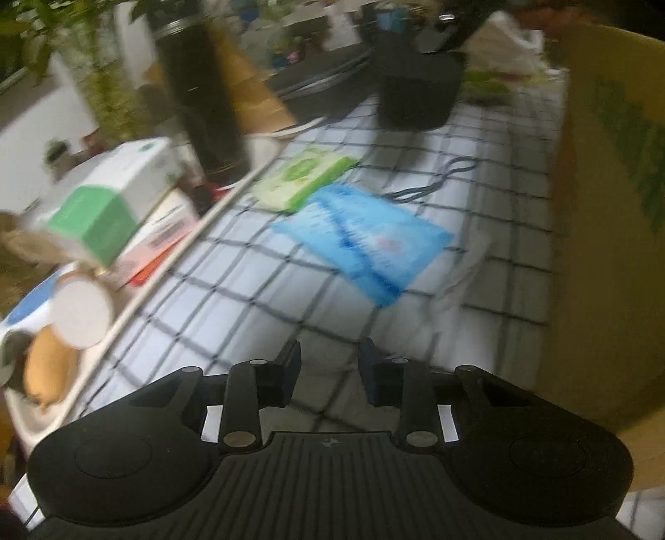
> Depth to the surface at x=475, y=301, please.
180 millimeters
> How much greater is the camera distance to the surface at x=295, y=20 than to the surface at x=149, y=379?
299 millimeters
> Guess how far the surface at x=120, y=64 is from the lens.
253 millimeters
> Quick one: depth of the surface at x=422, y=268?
204 millimeters
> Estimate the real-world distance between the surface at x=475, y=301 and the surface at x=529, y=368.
56 millimeters
